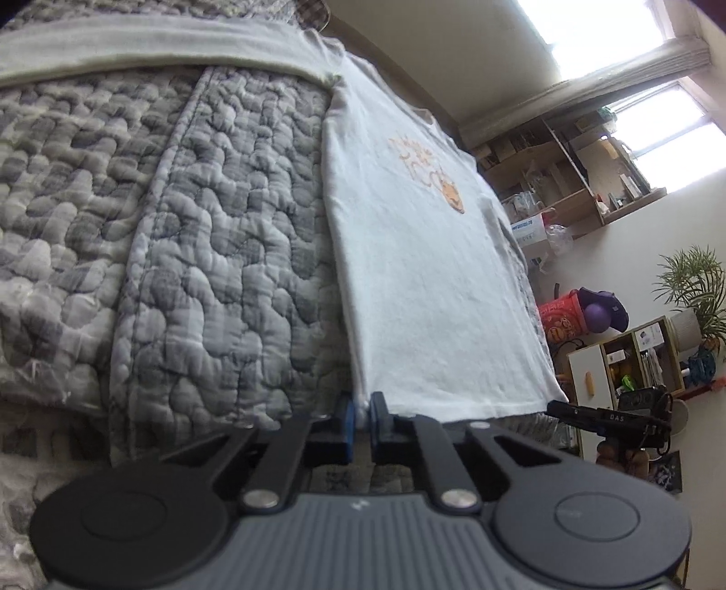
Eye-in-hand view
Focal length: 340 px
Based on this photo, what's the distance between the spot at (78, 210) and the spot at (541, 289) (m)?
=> 2.333 metres
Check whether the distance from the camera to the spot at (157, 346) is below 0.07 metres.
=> no
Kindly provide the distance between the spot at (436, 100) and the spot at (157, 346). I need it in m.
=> 2.641 metres
